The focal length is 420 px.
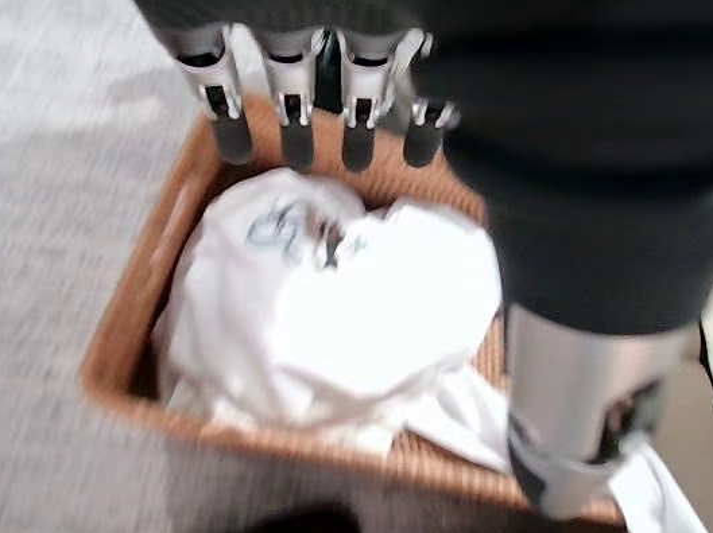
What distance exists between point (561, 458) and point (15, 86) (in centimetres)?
83.3

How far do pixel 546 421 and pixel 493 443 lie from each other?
0.295 meters

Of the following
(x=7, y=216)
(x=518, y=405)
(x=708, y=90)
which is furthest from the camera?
(x=7, y=216)

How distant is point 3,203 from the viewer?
541 millimetres

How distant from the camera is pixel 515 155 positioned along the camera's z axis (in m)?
0.069

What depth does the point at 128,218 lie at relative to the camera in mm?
571

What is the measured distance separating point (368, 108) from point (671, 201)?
0.117 metres

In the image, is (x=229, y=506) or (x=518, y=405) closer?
(x=518, y=405)

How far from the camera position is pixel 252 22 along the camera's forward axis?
0.237ft

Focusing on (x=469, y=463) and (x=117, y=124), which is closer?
(x=469, y=463)

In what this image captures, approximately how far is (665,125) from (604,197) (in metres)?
0.012

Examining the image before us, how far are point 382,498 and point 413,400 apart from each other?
179 mm

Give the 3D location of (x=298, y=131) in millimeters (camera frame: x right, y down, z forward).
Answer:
(-24, -55, 172)

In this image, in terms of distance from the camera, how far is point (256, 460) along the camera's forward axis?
0.471 m

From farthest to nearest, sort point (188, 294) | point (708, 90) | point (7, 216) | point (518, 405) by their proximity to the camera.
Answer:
point (7, 216)
point (188, 294)
point (518, 405)
point (708, 90)

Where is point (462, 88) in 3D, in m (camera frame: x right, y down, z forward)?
(0.016, -0.027, 0.066)

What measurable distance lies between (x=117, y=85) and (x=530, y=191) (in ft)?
2.551

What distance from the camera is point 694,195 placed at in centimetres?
6.9

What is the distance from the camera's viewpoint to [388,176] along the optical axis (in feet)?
1.437

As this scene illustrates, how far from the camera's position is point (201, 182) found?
41.7 cm

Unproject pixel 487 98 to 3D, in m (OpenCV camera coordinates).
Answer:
(0.019, -0.025, 0.065)

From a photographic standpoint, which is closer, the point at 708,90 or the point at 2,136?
the point at 708,90

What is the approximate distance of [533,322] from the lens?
10.3cm
